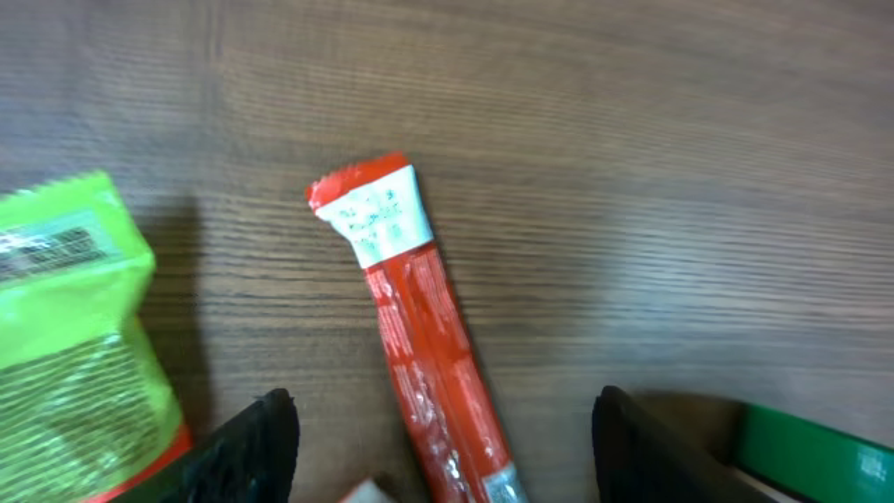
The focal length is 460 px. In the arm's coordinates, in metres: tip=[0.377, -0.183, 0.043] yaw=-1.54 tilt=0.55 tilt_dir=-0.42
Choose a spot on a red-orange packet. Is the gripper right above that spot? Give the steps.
Red-orange packet: pixel (365, 200)
Spot straight below the gripper: (404, 364)
Gap right in the picture ≈ -0.013 m
Gap up in the picture ≈ 0.050 m
Picture right, in the arm's axes = (cos(yaw), sin(yaw)) = (cos(-1.54), sin(-1.54)) = (0.031, -1.000)
Picture up, in the arm's axes = (-sin(yaw), cos(yaw)) = (1.000, 0.031)
Move = gap right × picture right + gap up × picture up = -0.013 × (0.031, -1.000) + 0.050 × (1.000, 0.031) = (0.050, 0.015) m
New position = tip + move = (0.377, -0.183) + (0.050, 0.015) = (0.427, -0.168) m
Length of the move = √(0.050² + 0.015²) = 0.052 m
Lined up (within 0.02 m)? 0.052 ≥ 0.02, so no
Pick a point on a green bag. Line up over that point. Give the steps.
Green bag: pixel (91, 419)
Spot straight below the gripper: (404, 364)
Gap right in the picture ≈ -0.080 m
Gap up in the picture ≈ -0.008 m
Picture right, in the arm's axes = (cos(yaw), sin(yaw)) = (cos(-1.54), sin(-1.54)) = (0.031, -1.000)
Picture up, in the arm's axes = (-sin(yaw), cos(yaw)) = (1.000, 0.031)
Move = gap right × picture right + gap up × picture up = -0.080 × (0.031, -1.000) + (-0.008) × (1.000, 0.031) = (-0.010, 0.080) m
New position = tip + move = (0.377, -0.183) + (-0.010, 0.080) = (0.367, -0.103) m
Length of the move = √((-0.010)² + 0.080²) = 0.081 m
Lined up already (within 0.02 m)? 0.081 ≥ 0.02, so no
